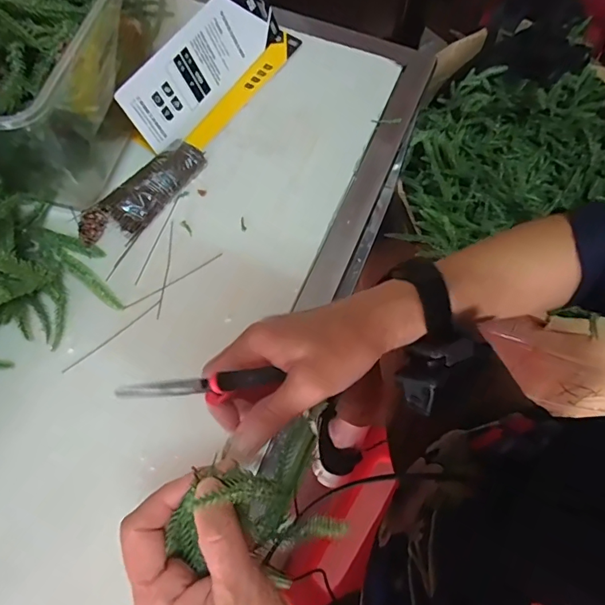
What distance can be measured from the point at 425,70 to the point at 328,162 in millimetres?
179

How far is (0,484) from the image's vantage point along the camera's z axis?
0.350 meters

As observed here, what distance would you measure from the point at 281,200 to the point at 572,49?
0.733 m

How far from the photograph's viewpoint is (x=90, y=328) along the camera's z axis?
39.3cm

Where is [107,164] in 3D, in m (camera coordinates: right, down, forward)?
(-0.188, -0.134, 0.437)

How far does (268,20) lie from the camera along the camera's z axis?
20.22 inches

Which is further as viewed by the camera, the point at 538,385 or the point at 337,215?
the point at 538,385

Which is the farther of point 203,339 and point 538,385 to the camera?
point 538,385

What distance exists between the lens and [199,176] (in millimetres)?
455

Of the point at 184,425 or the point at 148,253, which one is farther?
the point at 148,253

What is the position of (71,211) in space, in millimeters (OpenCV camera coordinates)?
(-223, -88, 437)

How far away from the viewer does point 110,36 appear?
0.439 m

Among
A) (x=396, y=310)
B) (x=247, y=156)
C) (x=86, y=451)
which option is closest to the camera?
(x=396, y=310)

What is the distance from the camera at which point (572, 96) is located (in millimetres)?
862

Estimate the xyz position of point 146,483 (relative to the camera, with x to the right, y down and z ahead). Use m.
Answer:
(-0.121, 0.141, 0.351)

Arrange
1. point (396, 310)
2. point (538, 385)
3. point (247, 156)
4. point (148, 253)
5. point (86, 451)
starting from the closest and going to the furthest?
point (396, 310) → point (86, 451) → point (148, 253) → point (247, 156) → point (538, 385)

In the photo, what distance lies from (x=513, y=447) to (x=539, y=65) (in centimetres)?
74.9

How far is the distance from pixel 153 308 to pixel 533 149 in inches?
30.93

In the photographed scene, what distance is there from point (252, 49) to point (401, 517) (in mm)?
514

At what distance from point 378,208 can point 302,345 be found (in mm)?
497

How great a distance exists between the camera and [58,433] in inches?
14.27

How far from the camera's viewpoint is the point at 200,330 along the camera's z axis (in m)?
0.399

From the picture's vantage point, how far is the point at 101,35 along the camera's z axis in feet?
1.417
